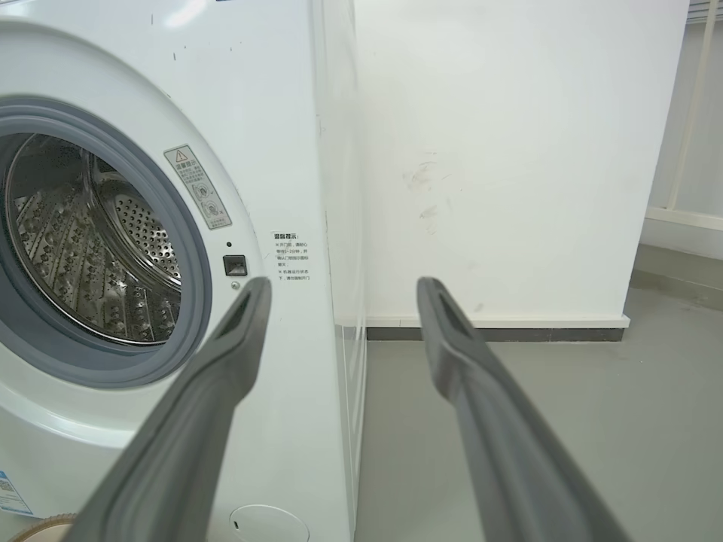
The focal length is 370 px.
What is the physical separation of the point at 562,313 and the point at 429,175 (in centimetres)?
52.1

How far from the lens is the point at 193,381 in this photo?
7.3cm

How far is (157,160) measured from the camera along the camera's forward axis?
33.6 cm

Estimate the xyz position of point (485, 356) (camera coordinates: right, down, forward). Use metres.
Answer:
(0.028, 0.019, 0.086)

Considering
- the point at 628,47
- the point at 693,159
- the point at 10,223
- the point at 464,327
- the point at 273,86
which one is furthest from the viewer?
the point at 693,159

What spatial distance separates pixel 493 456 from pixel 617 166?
103.0cm

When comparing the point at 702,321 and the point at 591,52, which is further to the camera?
the point at 702,321

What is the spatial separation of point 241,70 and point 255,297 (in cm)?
25.6

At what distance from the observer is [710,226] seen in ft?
4.242

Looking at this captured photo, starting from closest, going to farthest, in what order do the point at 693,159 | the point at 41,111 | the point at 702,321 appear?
the point at 41,111 → the point at 702,321 → the point at 693,159

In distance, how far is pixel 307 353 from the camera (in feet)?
1.271

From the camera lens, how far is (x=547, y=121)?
2.803 feet

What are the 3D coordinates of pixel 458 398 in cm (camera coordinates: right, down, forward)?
(2.2, 2.9, 8.5)

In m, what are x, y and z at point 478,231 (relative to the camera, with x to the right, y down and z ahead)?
(0.295, -0.101, 0.961)

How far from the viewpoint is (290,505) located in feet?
1.630

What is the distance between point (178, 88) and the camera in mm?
292

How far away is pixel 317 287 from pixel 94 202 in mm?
696

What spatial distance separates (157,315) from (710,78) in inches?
68.68

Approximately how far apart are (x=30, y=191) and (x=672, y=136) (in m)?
1.787

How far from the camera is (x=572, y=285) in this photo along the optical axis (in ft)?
3.271

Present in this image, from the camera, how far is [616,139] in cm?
85.9

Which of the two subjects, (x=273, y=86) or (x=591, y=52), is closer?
(x=273, y=86)
